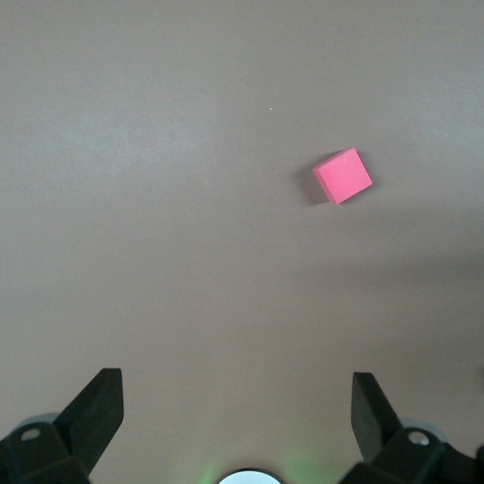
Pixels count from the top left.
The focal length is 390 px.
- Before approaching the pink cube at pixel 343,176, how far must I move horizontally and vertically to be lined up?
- right: 12.6 cm and up: 12.6 cm
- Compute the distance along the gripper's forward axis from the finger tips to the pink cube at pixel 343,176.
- 41.0 cm
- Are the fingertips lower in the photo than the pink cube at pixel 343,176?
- yes
